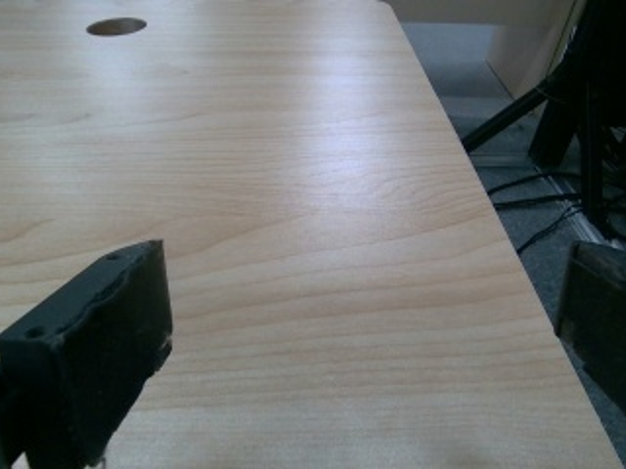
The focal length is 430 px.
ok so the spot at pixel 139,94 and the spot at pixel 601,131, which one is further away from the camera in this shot the spot at pixel 601,131
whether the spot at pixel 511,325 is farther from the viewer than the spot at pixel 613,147 no
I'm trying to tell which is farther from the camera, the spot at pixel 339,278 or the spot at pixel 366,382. the spot at pixel 339,278
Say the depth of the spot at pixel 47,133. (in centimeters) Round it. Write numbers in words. twenty-five centimetres
